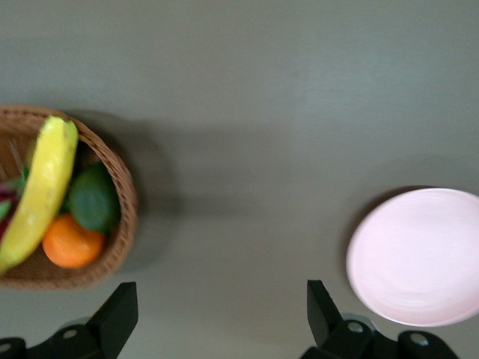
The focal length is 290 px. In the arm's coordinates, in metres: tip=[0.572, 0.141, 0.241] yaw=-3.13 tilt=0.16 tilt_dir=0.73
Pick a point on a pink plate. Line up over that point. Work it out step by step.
Pink plate: at (413, 252)
Spot straight below the gripper: (253, 185)
Offset right in the picture ≈ 0.218 m
Offset up in the picture ≈ -0.090 m
Picture right, in the arm's axes = (cos(yaw), sin(yaw)) = (cos(-3.13), sin(-3.13)) = (-1.000, -0.012)
Picture up, in the arm's axes = (-sin(yaw), cos(yaw)) = (0.012, -1.000)
Move = offset right × picture right + offset up × picture up = 0.218 × (-1.000, -0.012) + (-0.090) × (0.012, -1.000) = (-0.219, 0.087) m
Goal = tip + move = (0.572, 0.141) + (-0.219, 0.087) = (0.353, 0.228) m
Distance to move = √((-0.219)² + 0.087²) = 0.236 m
Lined up to begin with (within 0.02 m)? 0.236 ≥ 0.02, so no
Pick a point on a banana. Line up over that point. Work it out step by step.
Banana: at (57, 140)
Spot straight below the gripper: (253, 185)
Offset right in the picture ≈ -0.202 m
Offset up in the picture ≈ 0.071 m
Picture right, in the arm's axes = (cos(yaw), sin(yaw)) = (cos(-3.13), sin(-3.13)) = (-1.000, -0.012)
Picture up, in the arm's axes = (-sin(yaw), cos(yaw)) = (0.012, -1.000)
Move = offset right × picture right + offset up × picture up = -0.202 × (-1.000, -0.012) + 0.071 × (0.012, -1.000) = (0.203, -0.069) m
Goal = tip + move = (0.572, 0.141) + (0.203, -0.069) = (0.775, 0.072) m
Distance to move = √(0.203² + (-0.069)²) = 0.214 m
Lined up to begin with (within 0.02 m)? 0.214 ≥ 0.02, so no
